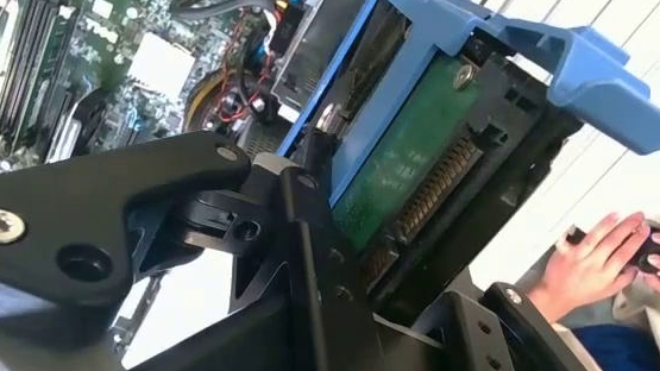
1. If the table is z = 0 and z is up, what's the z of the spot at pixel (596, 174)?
It's 0.0 centimeters up.
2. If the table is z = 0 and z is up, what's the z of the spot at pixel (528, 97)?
Its height is 32.4 centimeters.
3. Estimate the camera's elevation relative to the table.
It's 40.8 centimeters up.
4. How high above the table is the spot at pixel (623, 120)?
It's 33.8 centimeters up.
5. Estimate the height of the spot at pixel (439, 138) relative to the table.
Its height is 31.3 centimeters.
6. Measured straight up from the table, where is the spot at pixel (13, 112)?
Its height is 0.0 centimeters.
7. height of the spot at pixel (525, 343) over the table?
Its height is 33.5 centimeters.
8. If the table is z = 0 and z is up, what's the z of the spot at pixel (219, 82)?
It's 5.6 centimeters up.
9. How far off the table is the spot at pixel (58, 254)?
Its height is 35.4 centimeters.
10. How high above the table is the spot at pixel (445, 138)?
Its height is 31.4 centimeters.
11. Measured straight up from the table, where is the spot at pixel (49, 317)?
Its height is 36.1 centimeters.
